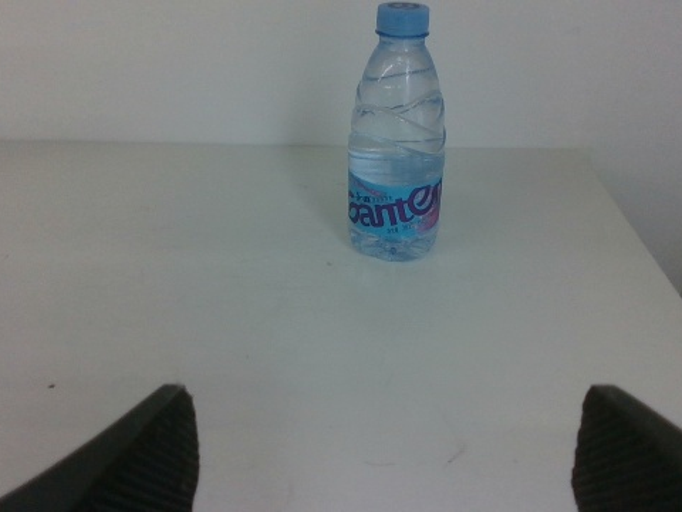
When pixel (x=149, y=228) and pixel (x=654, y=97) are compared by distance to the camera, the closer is pixel (x=149, y=228).
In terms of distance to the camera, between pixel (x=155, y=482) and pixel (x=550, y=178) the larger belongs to pixel (x=550, y=178).
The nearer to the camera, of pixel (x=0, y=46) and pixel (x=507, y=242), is pixel (x=507, y=242).
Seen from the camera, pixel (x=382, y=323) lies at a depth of 0.397 m.
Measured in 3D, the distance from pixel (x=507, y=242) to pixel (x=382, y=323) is 0.142 m.
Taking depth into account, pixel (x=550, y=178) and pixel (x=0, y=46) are 0.526 m apart.
